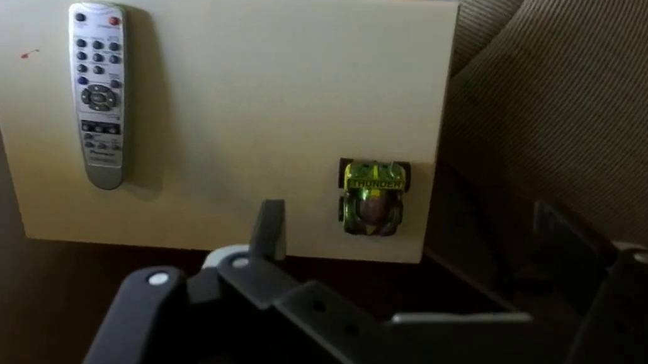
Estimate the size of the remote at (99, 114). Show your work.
True span ≈ 16.7 cm
Opposite edges: (96, 2), (102, 188)
Apparent span = √((102 - 96)² + (188 - 2)²) = 186 px
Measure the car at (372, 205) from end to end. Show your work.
True span ≈ 7.3 cm
Opposite edges: (371, 235), (375, 160)
Apparent span = √((375 - 371)² + (235 - 160)²) = 75 px
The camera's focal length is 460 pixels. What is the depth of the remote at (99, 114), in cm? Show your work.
Distance from the camera = focal length · true span / apparent span = 460 · 16.7 / 186 = 41.3 cm
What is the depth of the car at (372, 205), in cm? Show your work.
Distance from the camera = focal length · true span / apparent span = 460 · 7.3 / 75 = 44.8 cm
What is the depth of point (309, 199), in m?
0.461
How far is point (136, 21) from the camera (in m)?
0.399
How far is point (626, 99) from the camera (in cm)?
44.0
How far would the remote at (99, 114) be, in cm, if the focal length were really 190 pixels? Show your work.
Distance from the camera = focal length · true span / apparent span = 190 · 16.7 / 186 = 17.1 cm
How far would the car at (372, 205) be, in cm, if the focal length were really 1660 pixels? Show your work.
Distance from the camera = focal length · true span / apparent span = 1660 · 7.3 / 75 = 161.6 cm
